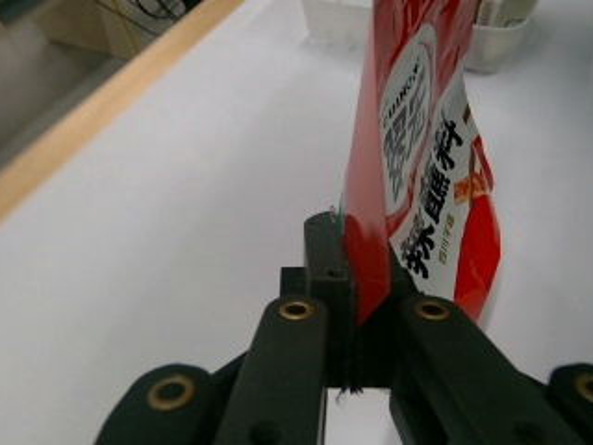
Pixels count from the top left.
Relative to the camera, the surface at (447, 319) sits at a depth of 72 mm.
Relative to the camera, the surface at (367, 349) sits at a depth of 83 mm.
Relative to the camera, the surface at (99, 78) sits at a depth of 1570 mm.
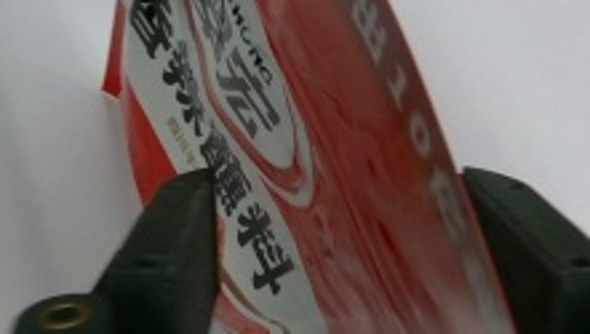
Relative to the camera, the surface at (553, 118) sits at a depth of 353 mm.
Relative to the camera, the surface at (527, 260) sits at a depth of 77 mm.
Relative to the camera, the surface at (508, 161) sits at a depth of 330 mm.
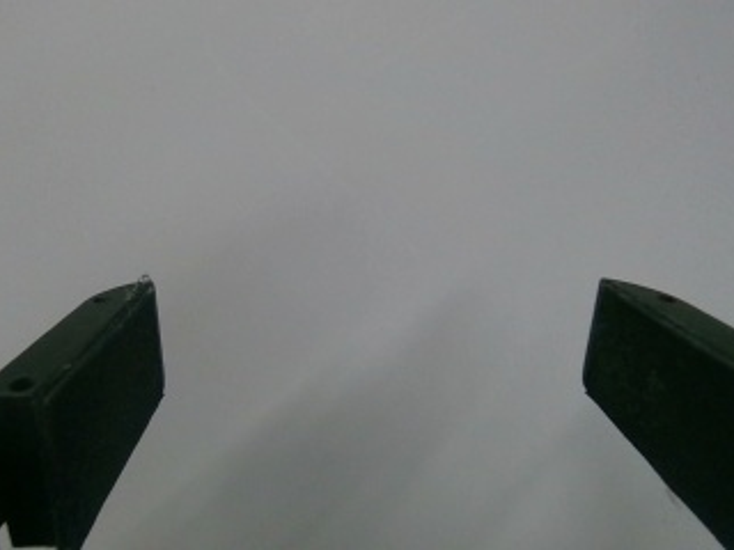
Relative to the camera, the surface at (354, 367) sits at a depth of 147 mm.
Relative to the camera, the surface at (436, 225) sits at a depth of 177 mm.
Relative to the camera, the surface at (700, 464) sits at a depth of 77 mm.
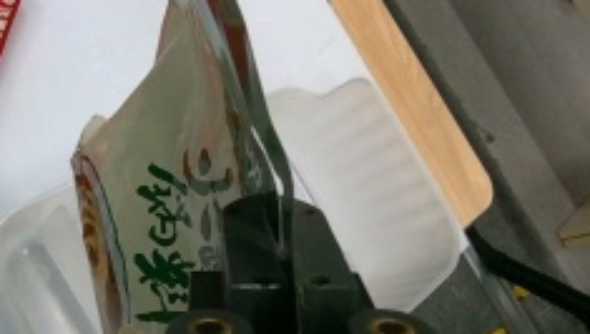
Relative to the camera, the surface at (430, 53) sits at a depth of 1546 mm.
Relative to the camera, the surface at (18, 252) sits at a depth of 274 mm.
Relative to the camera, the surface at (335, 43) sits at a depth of 464 mm.
